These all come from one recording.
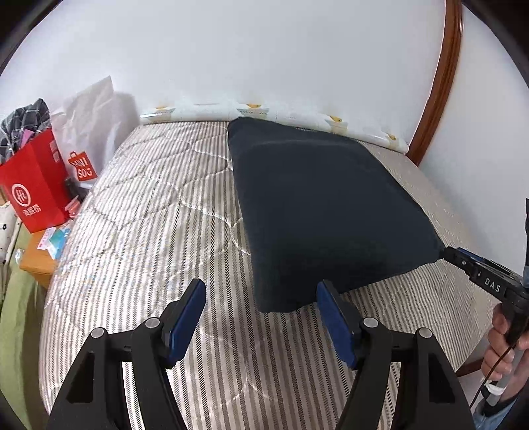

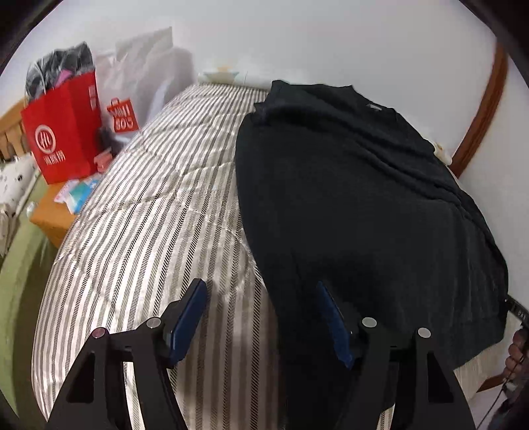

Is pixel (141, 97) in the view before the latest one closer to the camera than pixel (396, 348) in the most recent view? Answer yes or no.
no

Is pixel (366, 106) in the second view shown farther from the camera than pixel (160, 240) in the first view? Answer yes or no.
yes

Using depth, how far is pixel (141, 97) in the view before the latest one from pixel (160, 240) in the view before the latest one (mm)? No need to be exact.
about 452 mm

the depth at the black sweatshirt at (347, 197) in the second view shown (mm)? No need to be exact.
about 178 mm

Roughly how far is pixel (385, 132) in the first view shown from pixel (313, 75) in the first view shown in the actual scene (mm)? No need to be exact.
about 339 mm

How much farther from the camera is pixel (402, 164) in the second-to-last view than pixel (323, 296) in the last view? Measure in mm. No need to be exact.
400 mm

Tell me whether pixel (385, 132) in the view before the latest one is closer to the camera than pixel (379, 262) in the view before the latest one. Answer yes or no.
no

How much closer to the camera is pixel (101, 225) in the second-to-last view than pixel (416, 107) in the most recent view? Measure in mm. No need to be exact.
192 mm

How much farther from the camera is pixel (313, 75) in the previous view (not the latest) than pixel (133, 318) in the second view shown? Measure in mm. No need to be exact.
321 mm

